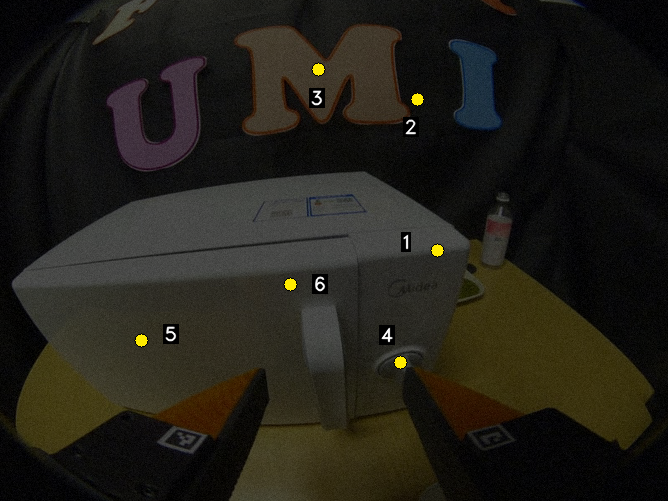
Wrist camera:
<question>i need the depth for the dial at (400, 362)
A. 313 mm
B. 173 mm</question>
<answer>B</answer>
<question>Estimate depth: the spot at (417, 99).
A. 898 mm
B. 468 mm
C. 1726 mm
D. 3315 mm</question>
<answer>B</answer>
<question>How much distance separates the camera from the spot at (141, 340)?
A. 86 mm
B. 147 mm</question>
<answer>B</answer>
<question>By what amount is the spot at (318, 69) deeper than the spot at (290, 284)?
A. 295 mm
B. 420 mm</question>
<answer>A</answer>
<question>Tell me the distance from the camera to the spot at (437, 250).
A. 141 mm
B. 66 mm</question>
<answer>A</answer>
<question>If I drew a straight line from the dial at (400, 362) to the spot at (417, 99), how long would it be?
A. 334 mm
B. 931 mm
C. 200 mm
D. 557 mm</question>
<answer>D</answer>
